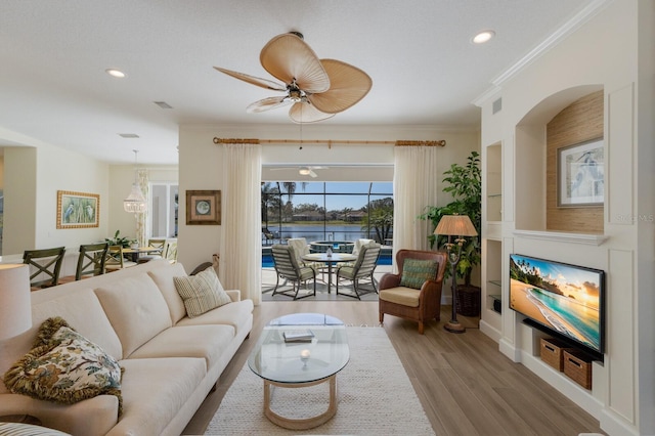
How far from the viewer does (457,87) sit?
3.36m

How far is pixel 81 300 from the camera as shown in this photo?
192cm

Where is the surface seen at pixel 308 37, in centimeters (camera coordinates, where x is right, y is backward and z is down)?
(-16, -242, -155)

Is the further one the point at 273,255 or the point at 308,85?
the point at 273,255

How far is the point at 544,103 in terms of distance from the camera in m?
2.61

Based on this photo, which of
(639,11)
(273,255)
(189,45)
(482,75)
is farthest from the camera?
(273,255)

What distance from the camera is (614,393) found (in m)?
1.90

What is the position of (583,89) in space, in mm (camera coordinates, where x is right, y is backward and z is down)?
(2085, -2289, -1044)

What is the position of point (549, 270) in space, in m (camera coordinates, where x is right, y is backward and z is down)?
(1.93, -2.45, 0.46)

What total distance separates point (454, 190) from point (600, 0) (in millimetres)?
2681

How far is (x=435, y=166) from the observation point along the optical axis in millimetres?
4727

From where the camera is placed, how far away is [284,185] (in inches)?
372

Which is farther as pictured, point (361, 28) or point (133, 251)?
point (133, 251)

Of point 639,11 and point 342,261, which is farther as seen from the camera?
point 342,261

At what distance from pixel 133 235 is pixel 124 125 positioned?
3.99m

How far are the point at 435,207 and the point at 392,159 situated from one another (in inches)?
42.5

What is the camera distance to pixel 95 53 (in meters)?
2.65

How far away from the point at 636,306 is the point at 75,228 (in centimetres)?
916

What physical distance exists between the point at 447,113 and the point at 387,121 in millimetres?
893

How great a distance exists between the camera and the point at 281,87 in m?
2.29

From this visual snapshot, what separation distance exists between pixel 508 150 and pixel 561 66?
2.84ft

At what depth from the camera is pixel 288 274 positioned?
521cm

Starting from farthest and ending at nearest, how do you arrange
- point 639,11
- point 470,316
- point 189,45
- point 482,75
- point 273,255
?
point 273,255 → point 470,316 → point 482,75 → point 189,45 → point 639,11
